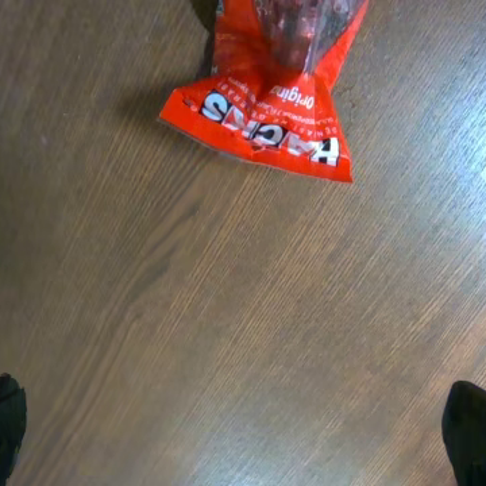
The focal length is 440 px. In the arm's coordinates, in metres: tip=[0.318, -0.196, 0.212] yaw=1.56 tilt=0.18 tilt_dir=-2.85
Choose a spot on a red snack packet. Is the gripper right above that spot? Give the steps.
Red snack packet: at (255, 110)
Where the gripper would land: (251, 211)
Gap right in the picture ~ 0.002 m
Gap up in the picture ~ 0.066 m
Picture right, in the arm's axes = (cos(yaw), sin(yaw)) = (cos(1.56), sin(1.56)) = (0.011, 1.000)
Picture up, in the arm's axes = (-sin(yaw), cos(yaw)) = (-1.000, 0.011)
Move = gap right * picture right + gap up * picture up = 0.002 * (0.011, 1.000) + 0.066 * (-1.000, 0.011) = (-0.066, 0.003) m
Target = tip + move = (0.318, -0.196) + (-0.066, 0.003) = (0.252, -0.193) m
Distance to move = sqrt((-0.066)**2 + 0.003**2) = 0.066 m
Lined up (within 0.02 m)? 0.066 >= 0.02, so no
